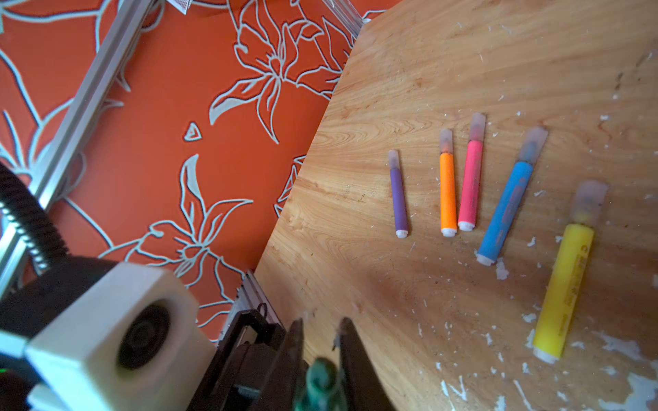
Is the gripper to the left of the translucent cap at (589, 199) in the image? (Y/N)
Y
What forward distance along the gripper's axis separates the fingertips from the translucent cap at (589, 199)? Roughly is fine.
10 centimeters
